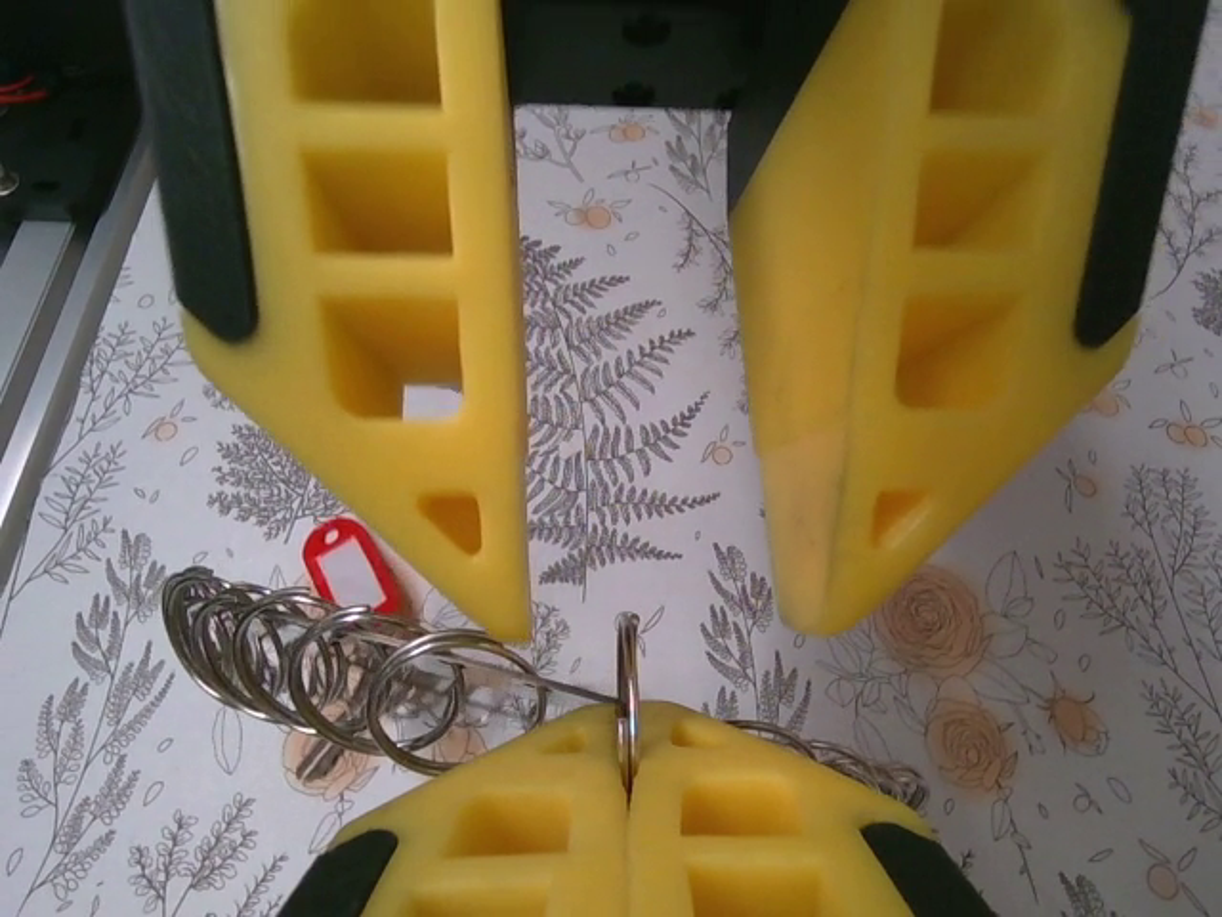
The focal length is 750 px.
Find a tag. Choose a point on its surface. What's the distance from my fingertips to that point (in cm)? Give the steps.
Where the fingertips would meet: pixel (626, 742), depth ≈ 9.3 cm
Tag: pixel (344, 568), depth ≈ 24.6 cm
Forward = object depth - fingertip depth = 24.6 - 9.3 = 15.3 cm
Right of the fingertips ≈ -9.1 cm
Down from the fingertips ≈ 0.1 cm
Straight-line distance = √(forward² + right² + down²) = √(15.3² + (-9.1)² + 0.1²) = 17.8 cm
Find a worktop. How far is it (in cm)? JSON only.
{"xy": [611, 383], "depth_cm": 29.1}
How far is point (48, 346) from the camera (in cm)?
28.3
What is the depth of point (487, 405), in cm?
6.1
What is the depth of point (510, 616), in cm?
6.6
